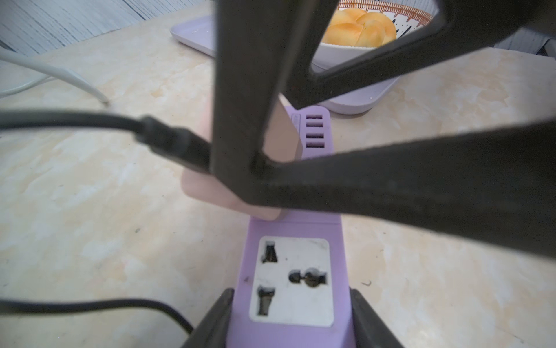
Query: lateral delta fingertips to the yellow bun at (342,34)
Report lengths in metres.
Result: Right: 0.075 m.
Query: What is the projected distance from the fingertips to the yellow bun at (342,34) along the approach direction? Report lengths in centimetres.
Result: About 22.2 cm.
